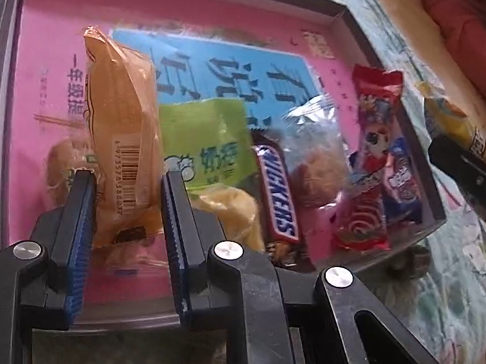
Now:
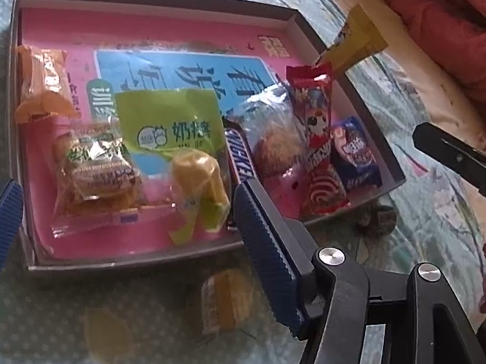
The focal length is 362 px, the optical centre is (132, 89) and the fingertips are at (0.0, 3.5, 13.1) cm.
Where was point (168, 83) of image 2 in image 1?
[196, 77]
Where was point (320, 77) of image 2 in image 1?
[389, 87]
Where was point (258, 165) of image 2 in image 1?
[297, 196]
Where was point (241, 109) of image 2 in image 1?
[281, 122]
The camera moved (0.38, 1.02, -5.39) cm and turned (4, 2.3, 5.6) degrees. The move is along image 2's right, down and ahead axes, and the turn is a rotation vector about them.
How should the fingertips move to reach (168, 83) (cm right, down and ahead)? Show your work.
Match in image 1: (196, 77)
Lens distortion: small
Corrected for the turn = (196, 77) rotated by (-4, -2.3, -5.6) degrees = (181, 97)
Parallax in y = 97 - 83 = 14 px
Pixels from centre = 97 - 89 = 8 px
Depth = (focal length · move down - pixels from centre · move ahead) / parallax = (362 · 1.02 - 8 · (-5.39)) / 14 = (369.24 - (-43.12)) / 14 = 412.36 / 14 = 29.5 cm
Right of the camera = (x - centre x) · depth / focal length = (168 - 132) · 29.5 / 362 = 2.9 cm
Down from the camera = (y - centre y) · depth / focal length = (83 - 89) · 29.5 / 362 = -0.5 cm
From the fingertips = (right, down, depth) - fingertips = (2.9, -0.5, 29.5) - (0.0, 3.5, 13.1) = (2.9, -4.0, 16.4) cm
Between the fingers? no
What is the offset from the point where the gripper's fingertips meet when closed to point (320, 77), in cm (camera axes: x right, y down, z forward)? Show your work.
Match in image 1: (389, 87)
Lens distortion: too large to triangulate
Depth by eye ≈ 24.7 cm
Right of the camera ≈ 14.2 cm
Down from the camera ≈ -0.9 cm
From the fingertips = (right, down, depth) - fingertips = (14.2, -0.9, 24.7) - (0.0, 3.5, 13.1) = (14.2, -4.4, 11.6) cm
Between the fingers? no
